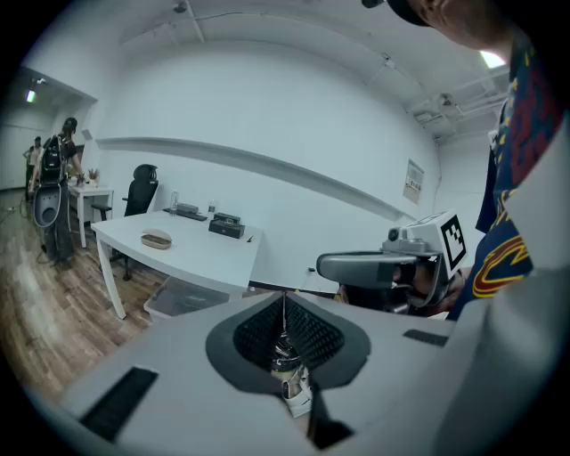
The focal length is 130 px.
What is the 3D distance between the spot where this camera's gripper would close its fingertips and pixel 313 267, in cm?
162.1

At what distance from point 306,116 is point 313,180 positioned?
0.69 m

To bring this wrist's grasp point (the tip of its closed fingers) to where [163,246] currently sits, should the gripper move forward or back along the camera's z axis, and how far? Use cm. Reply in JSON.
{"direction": "forward", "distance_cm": 38.8}

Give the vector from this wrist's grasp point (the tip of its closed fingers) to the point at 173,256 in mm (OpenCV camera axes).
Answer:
(-507, 75, 383)

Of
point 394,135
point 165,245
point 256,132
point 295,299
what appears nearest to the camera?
point 295,299

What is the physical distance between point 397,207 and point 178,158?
278.7 cm

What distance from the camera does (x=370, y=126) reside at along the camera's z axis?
1220mm

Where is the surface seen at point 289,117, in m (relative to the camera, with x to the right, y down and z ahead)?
(0.049, -1.115, 1.130)

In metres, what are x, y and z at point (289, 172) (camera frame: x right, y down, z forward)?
(0.052, -0.592, 1.377)

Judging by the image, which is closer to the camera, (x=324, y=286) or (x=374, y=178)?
(x=374, y=178)

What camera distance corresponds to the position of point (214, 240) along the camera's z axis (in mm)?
810

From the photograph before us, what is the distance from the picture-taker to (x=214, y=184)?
1.32 m

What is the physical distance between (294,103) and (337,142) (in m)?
0.62

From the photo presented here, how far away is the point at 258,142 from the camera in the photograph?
115.4 centimetres

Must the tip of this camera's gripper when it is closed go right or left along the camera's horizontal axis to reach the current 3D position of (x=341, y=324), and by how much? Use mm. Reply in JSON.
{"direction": "right", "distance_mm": 20}

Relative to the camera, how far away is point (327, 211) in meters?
1.50

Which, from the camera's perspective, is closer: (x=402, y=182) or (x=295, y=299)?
(x=295, y=299)

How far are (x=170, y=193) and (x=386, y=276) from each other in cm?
191.5

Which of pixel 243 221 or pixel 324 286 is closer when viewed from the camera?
pixel 243 221

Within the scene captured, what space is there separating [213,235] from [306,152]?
1.13 meters

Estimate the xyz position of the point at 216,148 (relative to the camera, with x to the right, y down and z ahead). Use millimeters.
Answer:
(-730, -851, 1228)

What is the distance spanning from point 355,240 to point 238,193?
1528 millimetres

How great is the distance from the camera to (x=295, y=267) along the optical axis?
5.278 feet

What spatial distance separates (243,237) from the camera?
103.0 centimetres

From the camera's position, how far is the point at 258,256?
5.021ft

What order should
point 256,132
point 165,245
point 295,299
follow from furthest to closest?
point 256,132
point 165,245
point 295,299

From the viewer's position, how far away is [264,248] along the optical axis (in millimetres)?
1516
